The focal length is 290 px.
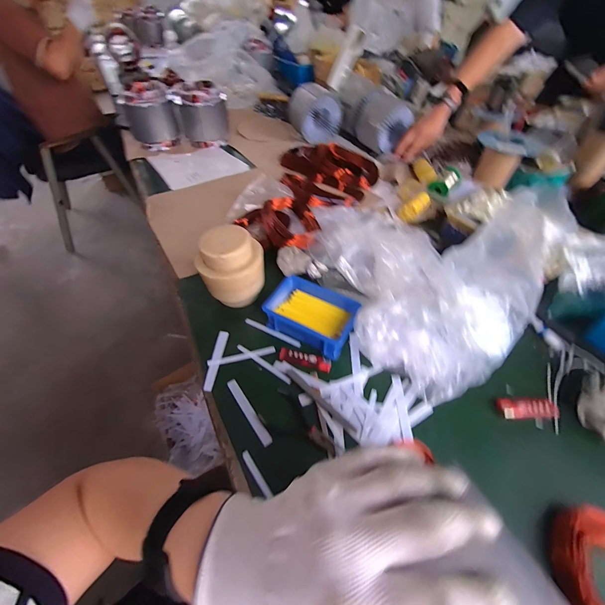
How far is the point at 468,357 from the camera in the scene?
42.0cm

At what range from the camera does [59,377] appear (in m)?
1.376

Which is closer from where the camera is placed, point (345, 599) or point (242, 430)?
point (345, 599)

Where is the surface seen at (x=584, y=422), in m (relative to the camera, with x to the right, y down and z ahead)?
(0.413, 0.175, 0.427)

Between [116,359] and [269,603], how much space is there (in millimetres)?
1594

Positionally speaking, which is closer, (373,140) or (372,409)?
(372,409)

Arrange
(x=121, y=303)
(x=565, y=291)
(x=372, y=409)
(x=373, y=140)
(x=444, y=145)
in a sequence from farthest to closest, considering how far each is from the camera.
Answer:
(x=121, y=303), (x=373, y=140), (x=444, y=145), (x=565, y=291), (x=372, y=409)

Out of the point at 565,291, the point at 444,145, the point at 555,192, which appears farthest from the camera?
the point at 444,145

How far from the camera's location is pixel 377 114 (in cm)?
93.2

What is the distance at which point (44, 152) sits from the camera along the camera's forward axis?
4.907ft

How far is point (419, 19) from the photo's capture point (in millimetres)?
2010

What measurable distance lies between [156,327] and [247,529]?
1.479 meters

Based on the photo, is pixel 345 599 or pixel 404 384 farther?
pixel 404 384

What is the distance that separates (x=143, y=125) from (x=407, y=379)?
117.8cm

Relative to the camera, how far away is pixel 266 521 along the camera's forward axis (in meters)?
0.163

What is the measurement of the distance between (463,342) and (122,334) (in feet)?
5.006

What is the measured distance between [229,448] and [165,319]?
1.228 metres

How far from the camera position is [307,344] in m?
0.490

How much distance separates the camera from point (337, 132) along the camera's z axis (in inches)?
41.40

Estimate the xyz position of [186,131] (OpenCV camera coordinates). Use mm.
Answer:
(-407, -599, 1022)

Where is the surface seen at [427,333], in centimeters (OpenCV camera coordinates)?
(18.1, 4.4, 42.2)

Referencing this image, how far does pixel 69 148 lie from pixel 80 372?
3.845 ft

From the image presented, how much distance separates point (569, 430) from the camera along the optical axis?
0.423 meters
